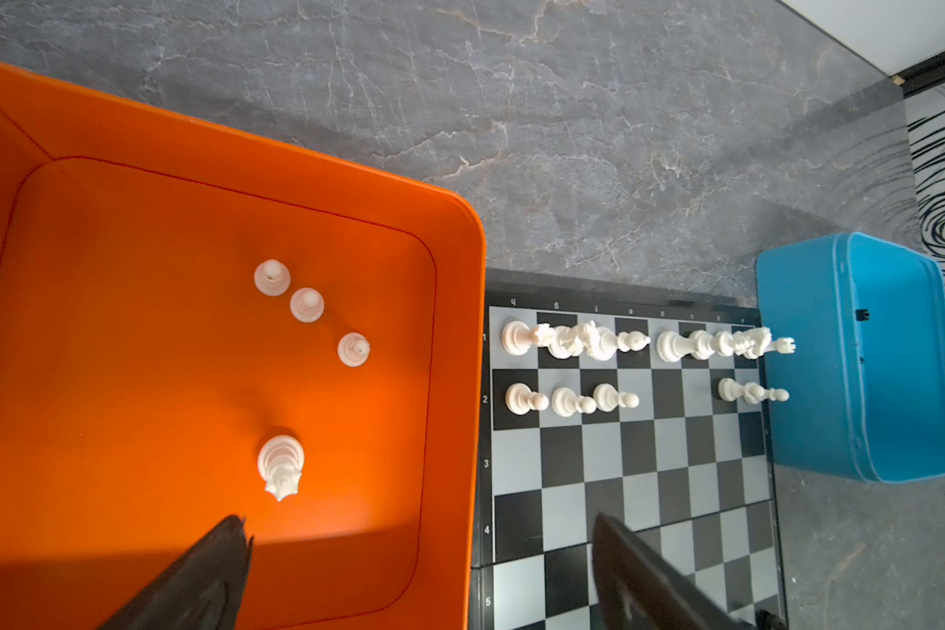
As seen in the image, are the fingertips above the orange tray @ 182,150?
no

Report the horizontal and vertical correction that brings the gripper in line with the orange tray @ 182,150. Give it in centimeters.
9.0 centimeters to the left and 7.9 centimeters up

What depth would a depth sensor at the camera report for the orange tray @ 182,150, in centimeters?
about 14.2 centimeters

